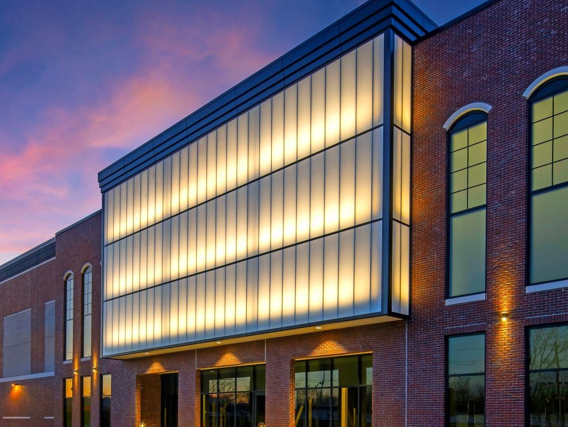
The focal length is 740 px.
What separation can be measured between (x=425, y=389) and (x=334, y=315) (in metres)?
4.22

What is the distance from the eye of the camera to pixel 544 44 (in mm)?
22462

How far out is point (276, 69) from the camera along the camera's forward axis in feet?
103

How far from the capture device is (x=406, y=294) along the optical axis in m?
25.5

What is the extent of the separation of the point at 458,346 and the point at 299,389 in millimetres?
10226

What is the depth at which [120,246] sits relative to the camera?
42.1m

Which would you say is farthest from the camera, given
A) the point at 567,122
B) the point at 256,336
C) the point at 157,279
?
the point at 157,279

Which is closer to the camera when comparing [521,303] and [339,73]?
[521,303]

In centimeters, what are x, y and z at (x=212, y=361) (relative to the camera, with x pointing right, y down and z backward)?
(-344, 708, -3516)

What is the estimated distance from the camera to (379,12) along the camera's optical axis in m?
26.6

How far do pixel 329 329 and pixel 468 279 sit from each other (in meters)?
6.51

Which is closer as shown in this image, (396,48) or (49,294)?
(396,48)

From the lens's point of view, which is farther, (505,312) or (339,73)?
(339,73)

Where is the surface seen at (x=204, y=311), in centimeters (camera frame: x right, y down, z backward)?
(-372, 458, -3425)

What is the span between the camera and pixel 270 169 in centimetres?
3111

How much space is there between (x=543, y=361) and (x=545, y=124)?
23.1 feet

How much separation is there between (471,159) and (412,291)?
4.92 metres

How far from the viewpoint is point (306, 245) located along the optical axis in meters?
28.5

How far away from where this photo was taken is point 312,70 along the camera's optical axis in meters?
29.3

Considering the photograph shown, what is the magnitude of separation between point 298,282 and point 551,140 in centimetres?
1105

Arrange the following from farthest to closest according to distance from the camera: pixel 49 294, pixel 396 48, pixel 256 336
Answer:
1. pixel 49 294
2. pixel 256 336
3. pixel 396 48

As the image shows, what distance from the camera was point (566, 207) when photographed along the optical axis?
21325 mm

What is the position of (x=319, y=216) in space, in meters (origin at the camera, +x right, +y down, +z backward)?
(1.35, 0.12, -28.11)
